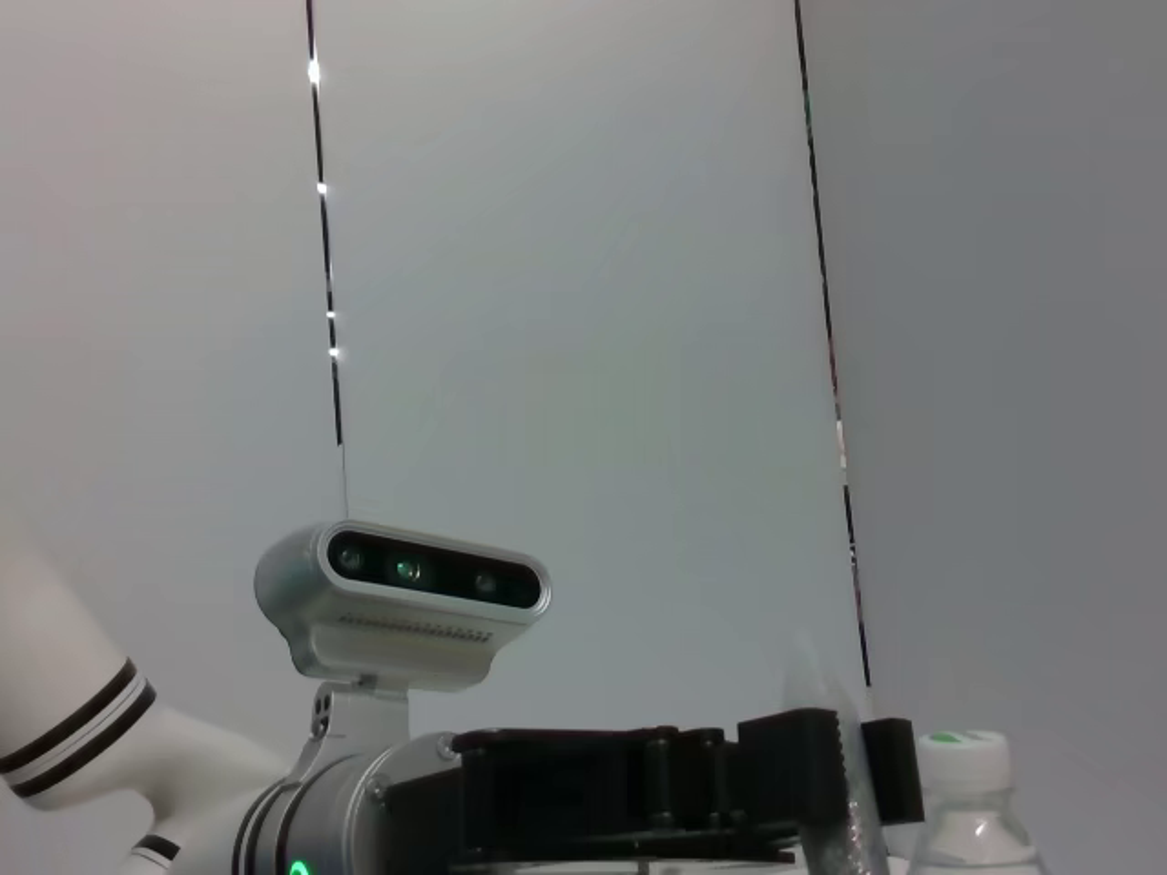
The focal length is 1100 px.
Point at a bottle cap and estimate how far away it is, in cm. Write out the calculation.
Pixel: (958, 761)
Edge pixels: (963, 731), (965, 791)
Span in the image = sqrt((965 - 963)^2 + (791 - 731)^2) = 60 px
Physical span: about 2.2 cm
Depth = focal length * physical span / span in the image = 1100 * 2.2 / 60 = 40.3 cm
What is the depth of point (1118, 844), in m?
0.65
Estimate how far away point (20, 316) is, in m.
0.74
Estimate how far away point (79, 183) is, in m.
0.76
